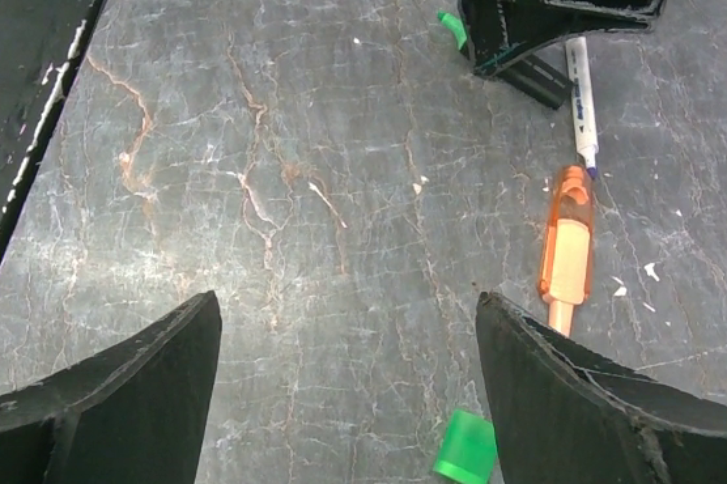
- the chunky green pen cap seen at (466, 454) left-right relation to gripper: right
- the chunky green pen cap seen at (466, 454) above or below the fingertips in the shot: below
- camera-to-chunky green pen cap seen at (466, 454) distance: 261 millimeters
